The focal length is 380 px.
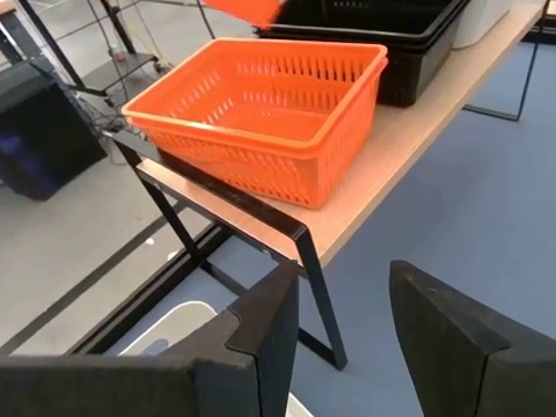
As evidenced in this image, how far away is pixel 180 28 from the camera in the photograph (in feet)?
11.91

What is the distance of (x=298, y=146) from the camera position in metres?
0.20

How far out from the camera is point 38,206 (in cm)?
234.9

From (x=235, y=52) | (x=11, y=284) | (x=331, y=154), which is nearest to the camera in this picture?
(x=331, y=154)

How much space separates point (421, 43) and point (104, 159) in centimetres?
263.3

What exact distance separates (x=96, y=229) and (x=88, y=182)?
1.652 feet

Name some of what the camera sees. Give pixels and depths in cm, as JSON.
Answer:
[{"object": "black baskets", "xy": [388, 36], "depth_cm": 25.1}]

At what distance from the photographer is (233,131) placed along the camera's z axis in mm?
223

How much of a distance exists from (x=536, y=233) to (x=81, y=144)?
2627 millimetres

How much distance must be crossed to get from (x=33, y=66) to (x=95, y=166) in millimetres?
641

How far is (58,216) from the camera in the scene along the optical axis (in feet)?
7.31

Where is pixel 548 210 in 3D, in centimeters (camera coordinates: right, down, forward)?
(28.3, 0.2, 36.7)

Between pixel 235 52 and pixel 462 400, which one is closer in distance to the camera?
pixel 462 400

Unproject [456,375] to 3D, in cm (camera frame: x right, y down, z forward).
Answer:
(3.2, 3.0, 6.4)

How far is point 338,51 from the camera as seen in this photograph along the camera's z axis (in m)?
0.27

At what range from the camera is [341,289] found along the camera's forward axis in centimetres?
36.8

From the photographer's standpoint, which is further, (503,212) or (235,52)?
(503,212)

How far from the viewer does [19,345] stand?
1.63 metres
